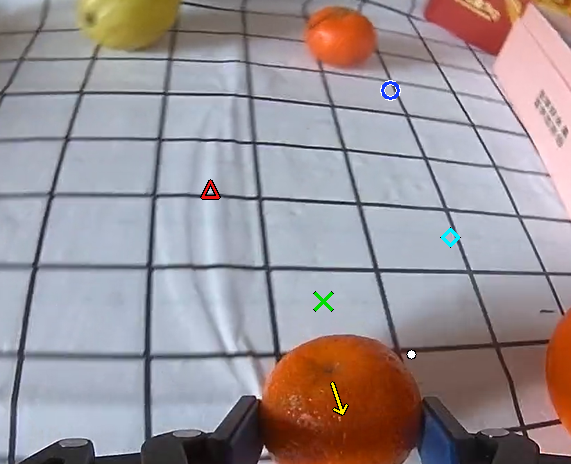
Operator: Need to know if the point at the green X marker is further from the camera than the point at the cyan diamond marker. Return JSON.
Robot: {"result": false}
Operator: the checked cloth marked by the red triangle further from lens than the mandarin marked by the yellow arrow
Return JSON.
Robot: {"result": true}
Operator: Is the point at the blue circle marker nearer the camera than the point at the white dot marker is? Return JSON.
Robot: {"result": false}
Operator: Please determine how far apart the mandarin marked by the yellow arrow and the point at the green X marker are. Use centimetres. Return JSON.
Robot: {"result_cm": 8.6}
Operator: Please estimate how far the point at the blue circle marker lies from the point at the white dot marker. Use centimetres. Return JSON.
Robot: {"result_cm": 19.2}
